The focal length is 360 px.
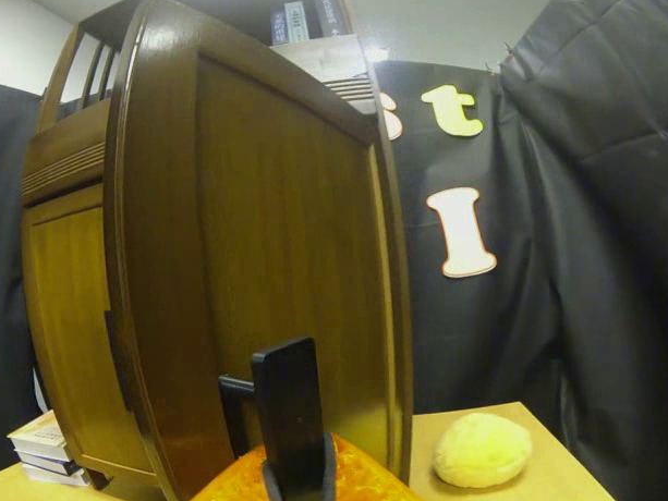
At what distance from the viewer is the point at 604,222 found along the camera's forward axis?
676mm

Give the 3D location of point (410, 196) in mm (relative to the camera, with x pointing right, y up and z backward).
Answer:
(238, 194, -1066)

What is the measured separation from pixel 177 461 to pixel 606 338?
0.910 m

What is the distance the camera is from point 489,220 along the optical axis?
1.007m

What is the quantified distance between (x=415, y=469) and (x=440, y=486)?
0.075m

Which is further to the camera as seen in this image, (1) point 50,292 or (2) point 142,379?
(1) point 50,292

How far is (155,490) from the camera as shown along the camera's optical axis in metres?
0.409

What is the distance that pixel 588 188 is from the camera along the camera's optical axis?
0.712 metres

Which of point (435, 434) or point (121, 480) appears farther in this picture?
point (435, 434)

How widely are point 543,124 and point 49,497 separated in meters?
1.570

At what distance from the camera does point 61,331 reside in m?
0.354

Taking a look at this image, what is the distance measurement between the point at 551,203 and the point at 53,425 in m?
1.330

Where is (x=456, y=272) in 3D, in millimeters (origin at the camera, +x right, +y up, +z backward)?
(367, -68, -1006)

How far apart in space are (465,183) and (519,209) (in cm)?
19.4

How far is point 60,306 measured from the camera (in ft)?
1.165

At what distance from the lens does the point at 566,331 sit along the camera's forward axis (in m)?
0.767

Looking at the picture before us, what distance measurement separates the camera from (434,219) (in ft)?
3.416

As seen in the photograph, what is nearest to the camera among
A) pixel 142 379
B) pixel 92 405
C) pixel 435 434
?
pixel 142 379

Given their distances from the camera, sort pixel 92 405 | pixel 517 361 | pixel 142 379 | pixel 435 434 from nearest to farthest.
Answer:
pixel 142 379 → pixel 92 405 → pixel 435 434 → pixel 517 361

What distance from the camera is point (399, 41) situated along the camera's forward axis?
1.196 metres

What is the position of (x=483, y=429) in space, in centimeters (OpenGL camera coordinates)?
(24.9, -31.5, -45.7)

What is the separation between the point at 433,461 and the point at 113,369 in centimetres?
56.8

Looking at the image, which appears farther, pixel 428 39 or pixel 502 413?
pixel 428 39
